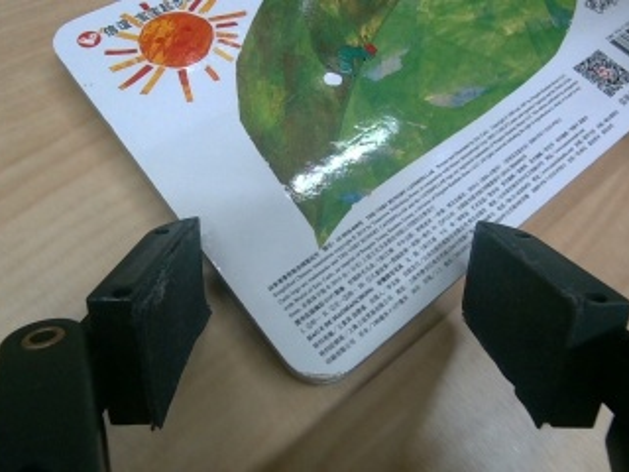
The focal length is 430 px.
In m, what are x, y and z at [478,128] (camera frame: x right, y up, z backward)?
(0.050, 0.033, -0.131)

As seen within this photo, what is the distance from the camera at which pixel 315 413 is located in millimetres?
94

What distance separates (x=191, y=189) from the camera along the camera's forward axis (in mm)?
101

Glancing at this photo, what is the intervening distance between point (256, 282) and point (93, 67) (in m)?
0.088

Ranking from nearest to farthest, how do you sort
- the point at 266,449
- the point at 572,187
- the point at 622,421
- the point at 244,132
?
the point at 622,421, the point at 266,449, the point at 244,132, the point at 572,187

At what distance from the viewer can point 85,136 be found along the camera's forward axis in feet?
0.389

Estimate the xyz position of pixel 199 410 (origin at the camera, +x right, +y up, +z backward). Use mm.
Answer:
(-25, -38, -91)

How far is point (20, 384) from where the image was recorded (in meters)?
0.050

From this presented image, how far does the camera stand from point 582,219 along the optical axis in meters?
0.127

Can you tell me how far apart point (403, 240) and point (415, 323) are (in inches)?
0.87

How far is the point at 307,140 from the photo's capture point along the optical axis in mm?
115

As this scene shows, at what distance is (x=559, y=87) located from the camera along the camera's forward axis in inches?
5.55

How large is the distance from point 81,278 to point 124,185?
2.8 cm

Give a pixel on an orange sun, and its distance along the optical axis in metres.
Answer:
(173, 38), 0.132 metres

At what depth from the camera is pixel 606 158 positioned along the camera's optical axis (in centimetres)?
13.9

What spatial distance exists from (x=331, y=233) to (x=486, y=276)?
0.034 metres

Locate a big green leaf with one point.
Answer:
(392, 89)

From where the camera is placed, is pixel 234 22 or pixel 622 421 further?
pixel 234 22

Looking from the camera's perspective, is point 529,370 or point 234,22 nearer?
point 529,370
